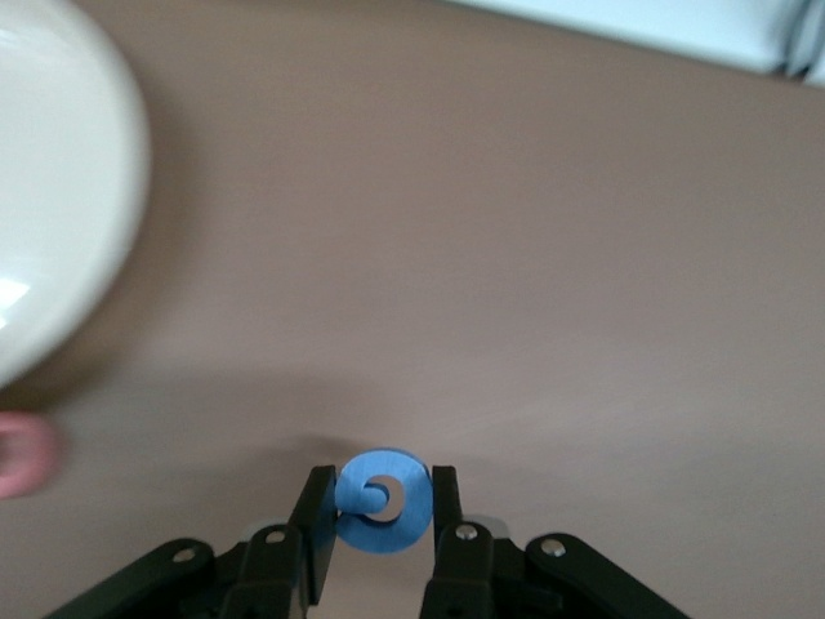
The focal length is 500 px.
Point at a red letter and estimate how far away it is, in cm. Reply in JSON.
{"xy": [19, 457], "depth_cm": 19.0}
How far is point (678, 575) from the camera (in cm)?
20.9
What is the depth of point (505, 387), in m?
0.219
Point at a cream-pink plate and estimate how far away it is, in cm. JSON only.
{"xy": [52, 194], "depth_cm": 21.2}
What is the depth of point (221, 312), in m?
0.214
